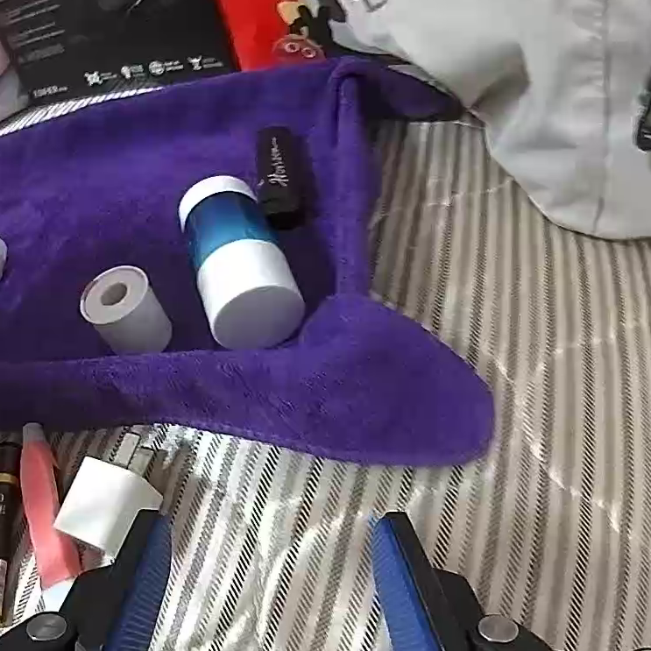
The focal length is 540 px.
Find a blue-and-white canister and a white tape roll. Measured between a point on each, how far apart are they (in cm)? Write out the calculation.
Blue-and-white canister: pixel (238, 262), depth ≈ 19.2 cm
White tape roll: pixel (127, 307), depth ≈ 20.0 cm
Offset across the image ≈ 4.6 cm
Depth offset = 20.0 - 19.2 = 0.8 cm
Straight-line distance = √(offset across the image² + depth offset²) = √(4.6² + 0.8²) = 4.7 cm
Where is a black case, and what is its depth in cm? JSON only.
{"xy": [283, 177], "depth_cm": 25.1}
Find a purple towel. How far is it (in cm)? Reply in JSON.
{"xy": [119, 177], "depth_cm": 30.5}
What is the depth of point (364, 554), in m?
0.167
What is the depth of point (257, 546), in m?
0.177
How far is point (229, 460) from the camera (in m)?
0.194
